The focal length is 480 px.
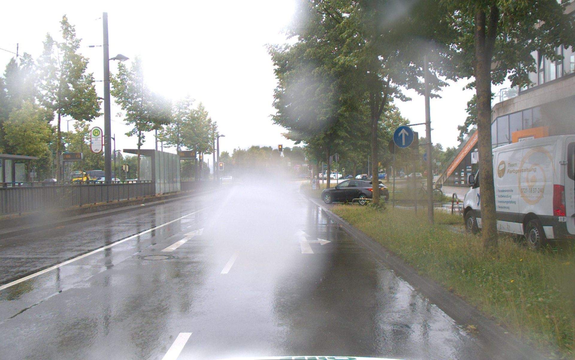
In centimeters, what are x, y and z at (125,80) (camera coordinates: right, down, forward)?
(-953, -529, 2775)

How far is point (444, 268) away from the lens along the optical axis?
735 centimetres

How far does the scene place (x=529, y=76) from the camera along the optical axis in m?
10.2

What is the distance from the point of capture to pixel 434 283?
6.97 m

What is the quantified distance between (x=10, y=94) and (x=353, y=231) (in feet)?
181

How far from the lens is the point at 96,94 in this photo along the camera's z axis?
1960 cm

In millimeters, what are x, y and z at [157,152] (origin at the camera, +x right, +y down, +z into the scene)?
(-8298, -1448, 29730)

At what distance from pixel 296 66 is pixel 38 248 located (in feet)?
33.6

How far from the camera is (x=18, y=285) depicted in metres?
7.17

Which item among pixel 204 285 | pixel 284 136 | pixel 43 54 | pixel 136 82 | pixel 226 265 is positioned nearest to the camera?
pixel 204 285

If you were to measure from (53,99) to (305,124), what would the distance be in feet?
71.7

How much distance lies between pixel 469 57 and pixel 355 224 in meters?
7.62

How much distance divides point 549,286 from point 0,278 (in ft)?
43.9

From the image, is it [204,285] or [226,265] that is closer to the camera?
[204,285]

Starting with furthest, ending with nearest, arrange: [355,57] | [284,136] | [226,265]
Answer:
[284,136], [355,57], [226,265]

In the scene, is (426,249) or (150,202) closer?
(426,249)

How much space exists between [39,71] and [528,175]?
53.6 ft

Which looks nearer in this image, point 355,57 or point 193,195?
point 355,57

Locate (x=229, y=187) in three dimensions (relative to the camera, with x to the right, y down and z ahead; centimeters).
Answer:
(-844, 134, 6471)

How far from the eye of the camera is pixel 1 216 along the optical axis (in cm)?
1315

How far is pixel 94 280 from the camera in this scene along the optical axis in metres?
22.5

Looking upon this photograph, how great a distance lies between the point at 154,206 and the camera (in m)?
26.0

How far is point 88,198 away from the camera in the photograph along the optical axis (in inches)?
751
